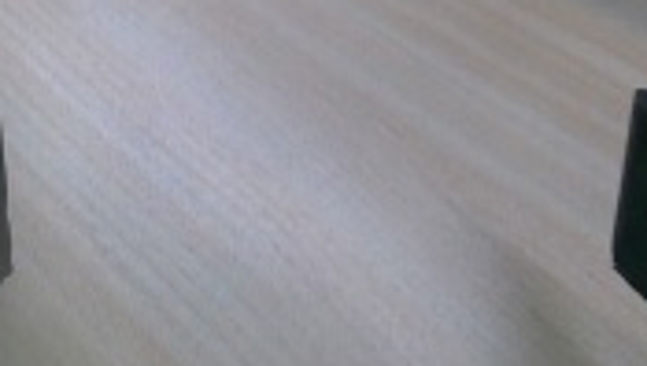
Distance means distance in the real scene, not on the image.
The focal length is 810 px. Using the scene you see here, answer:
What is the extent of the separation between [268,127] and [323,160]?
0.037 ft

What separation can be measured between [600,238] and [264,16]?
6.8 cm

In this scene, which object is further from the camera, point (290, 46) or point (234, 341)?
point (290, 46)

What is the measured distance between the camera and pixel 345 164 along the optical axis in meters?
0.135

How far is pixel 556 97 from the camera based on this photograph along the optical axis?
5.61 inches

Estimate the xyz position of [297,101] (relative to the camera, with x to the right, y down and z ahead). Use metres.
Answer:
(-0.005, -0.014, 0.140)

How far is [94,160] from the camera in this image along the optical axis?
0.133m

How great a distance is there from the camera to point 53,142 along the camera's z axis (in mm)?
135

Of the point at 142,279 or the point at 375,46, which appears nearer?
the point at 142,279

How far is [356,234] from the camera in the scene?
5.13 inches

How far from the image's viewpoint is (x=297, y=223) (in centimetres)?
13.1

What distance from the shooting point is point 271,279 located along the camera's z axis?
0.127 meters

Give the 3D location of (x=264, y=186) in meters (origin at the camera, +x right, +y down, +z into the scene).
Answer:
(-0.010, 0.000, 0.133)

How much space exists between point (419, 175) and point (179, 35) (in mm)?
50

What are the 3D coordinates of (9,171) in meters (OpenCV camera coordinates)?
(-0.053, -0.002, 0.132)

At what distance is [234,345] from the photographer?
0.122m

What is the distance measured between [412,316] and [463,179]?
0.081 ft

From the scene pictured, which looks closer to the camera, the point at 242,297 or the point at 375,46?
the point at 242,297

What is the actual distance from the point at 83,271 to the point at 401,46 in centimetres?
6.8

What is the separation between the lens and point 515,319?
0.414 feet

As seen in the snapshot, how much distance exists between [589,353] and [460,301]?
0.019m
